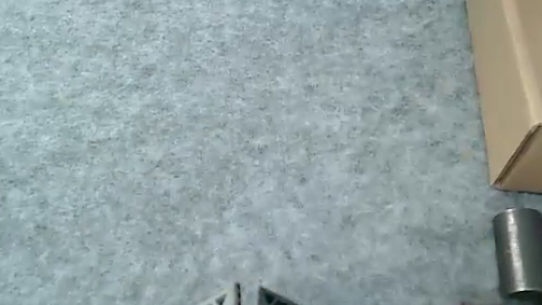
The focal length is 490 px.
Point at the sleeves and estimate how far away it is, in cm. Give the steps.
Pixel: (523, 255)
Edges: (519, 208), (527, 302)
Apparent size = √((527 − 519)² + (302 − 208)²) = 94 px
Real size ≈ 3.4 cm
Depth = focal length × real size / apparent size = 490 × 3.4 / 94 = 17.7 cm
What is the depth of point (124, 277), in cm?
18.3
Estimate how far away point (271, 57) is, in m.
0.243
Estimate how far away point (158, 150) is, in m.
0.212
